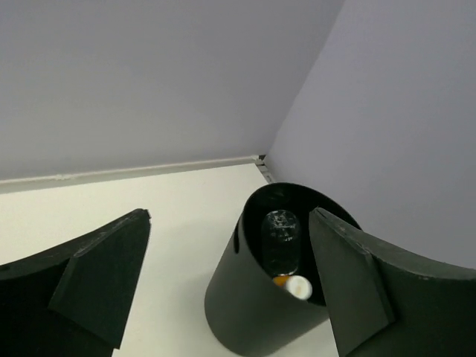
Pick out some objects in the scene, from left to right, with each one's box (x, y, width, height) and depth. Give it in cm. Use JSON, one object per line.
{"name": "black cylindrical bin", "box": [205, 183, 154, 174], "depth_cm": 40.2}
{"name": "white bottle cap", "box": [284, 275, 28, 25], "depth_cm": 37.1}

